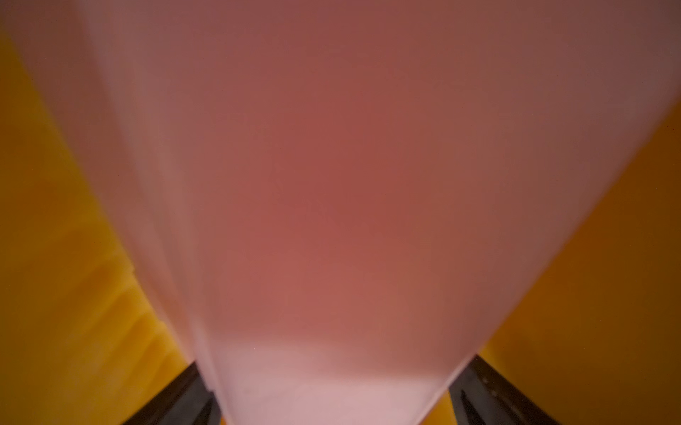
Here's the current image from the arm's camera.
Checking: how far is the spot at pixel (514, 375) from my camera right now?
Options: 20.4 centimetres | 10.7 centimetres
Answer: 10.7 centimetres
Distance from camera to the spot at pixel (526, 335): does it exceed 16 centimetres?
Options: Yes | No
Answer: No
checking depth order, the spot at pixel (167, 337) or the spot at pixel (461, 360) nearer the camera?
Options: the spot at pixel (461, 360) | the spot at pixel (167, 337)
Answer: the spot at pixel (461, 360)
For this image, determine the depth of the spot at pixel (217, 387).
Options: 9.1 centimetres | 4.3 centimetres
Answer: 9.1 centimetres
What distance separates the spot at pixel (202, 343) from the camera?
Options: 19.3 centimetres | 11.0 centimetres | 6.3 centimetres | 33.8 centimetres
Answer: 11.0 centimetres
